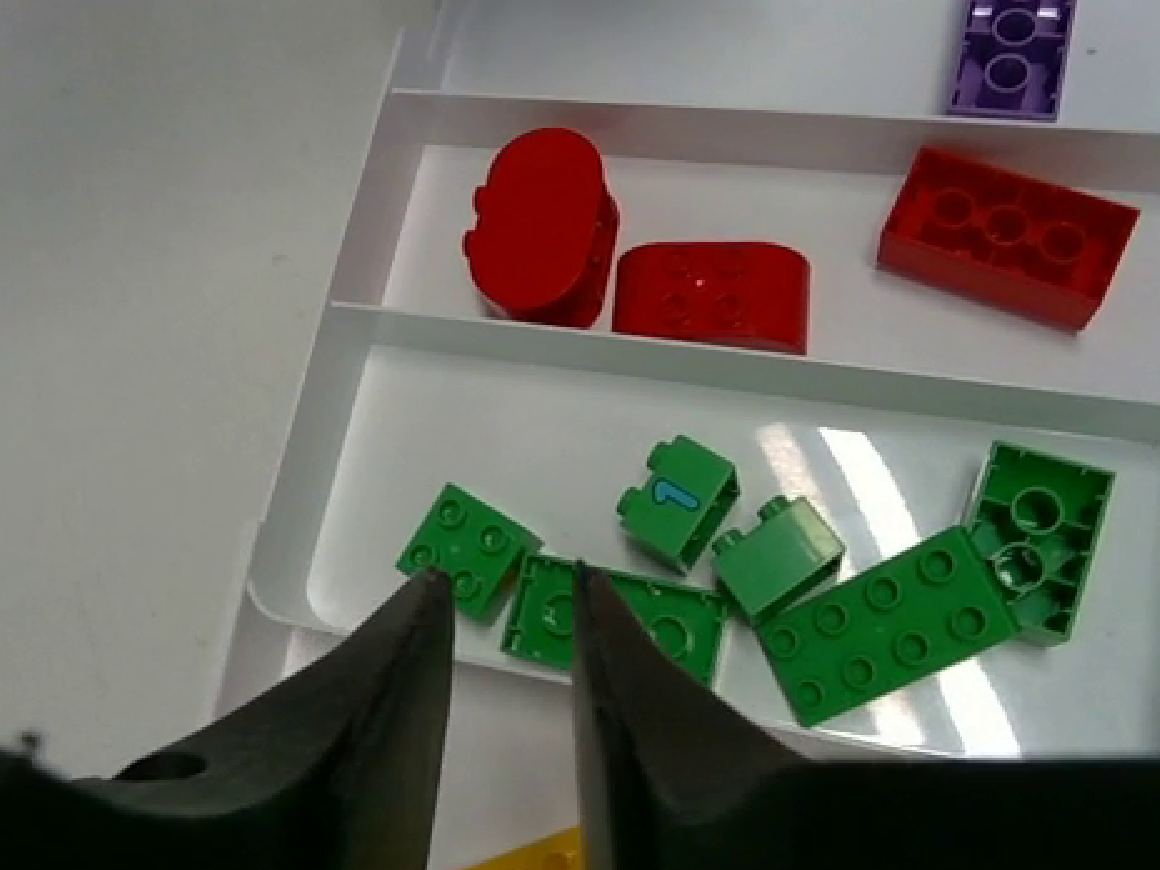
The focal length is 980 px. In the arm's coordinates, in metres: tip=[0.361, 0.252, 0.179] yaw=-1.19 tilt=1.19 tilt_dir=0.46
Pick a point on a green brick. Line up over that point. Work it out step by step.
Green brick: at (681, 626)
Where the gripper would land: (639, 684)
Error right in the picture ≈ 0.014 m
Error up in the picture ≈ 0.015 m
Picture right, in the arm's axes = (cos(yaw), sin(yaw)) = (cos(-1.19), sin(-1.19)) = (0.372, -0.928)
Picture up, in the arm's axes = (-sin(yaw), cos(yaw)) = (0.928, 0.372)
Move = error right * picture right + error up * picture up = 0.014 * (0.372, -0.928) + 0.015 * (0.928, 0.372) = (0.019, -0.007) m
Goal = tip + move = (0.361, 0.252) + (0.019, -0.007) = (0.380, 0.245) m
Length of the move = sqrt(0.019^2 + (-0.007)^2) = 0.02025 m
Already lined up (within 0.02 m)? 0.02025 >= 0.02, so no
